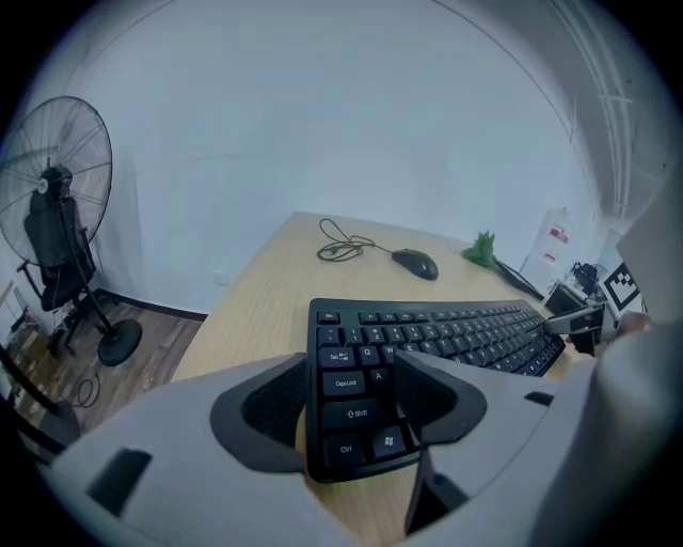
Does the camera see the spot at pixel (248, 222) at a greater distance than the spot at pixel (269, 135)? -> Yes
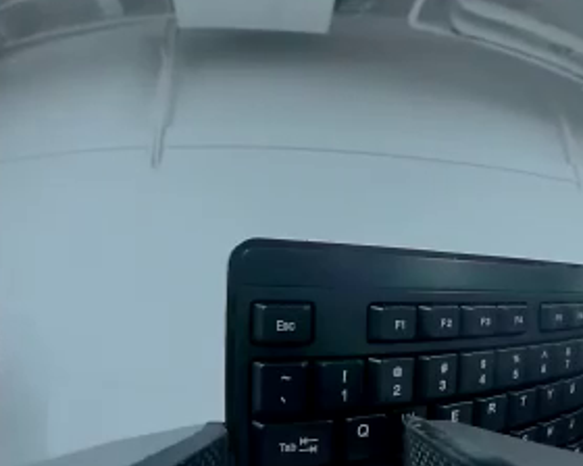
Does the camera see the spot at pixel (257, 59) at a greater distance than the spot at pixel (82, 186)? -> Yes
